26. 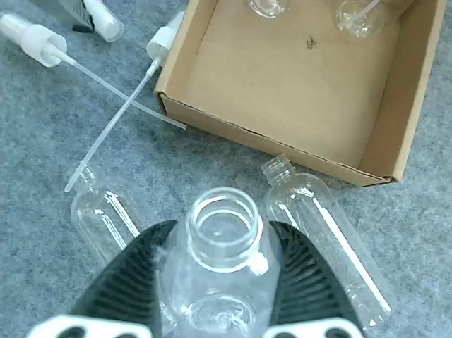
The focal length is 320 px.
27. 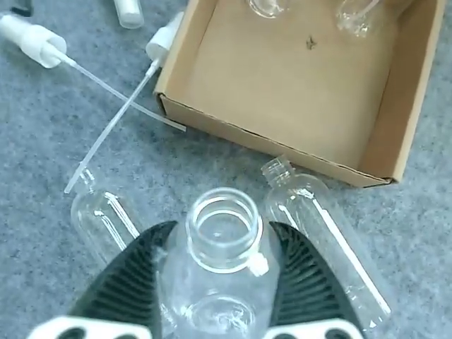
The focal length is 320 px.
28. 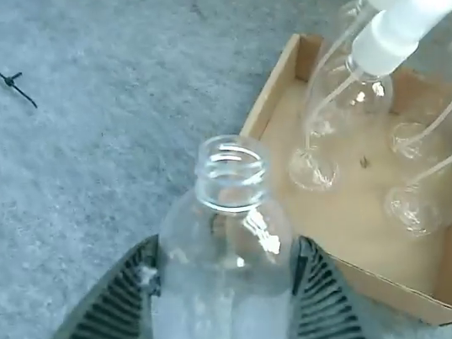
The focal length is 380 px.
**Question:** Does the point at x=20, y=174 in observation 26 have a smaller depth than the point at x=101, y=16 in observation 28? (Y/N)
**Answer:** Y

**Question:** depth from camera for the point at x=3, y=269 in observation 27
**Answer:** approximately 20.1cm

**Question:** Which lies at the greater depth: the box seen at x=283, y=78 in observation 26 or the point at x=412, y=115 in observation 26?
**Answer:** the box seen at x=283, y=78 in observation 26

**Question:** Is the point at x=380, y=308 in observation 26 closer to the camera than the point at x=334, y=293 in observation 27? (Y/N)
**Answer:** N

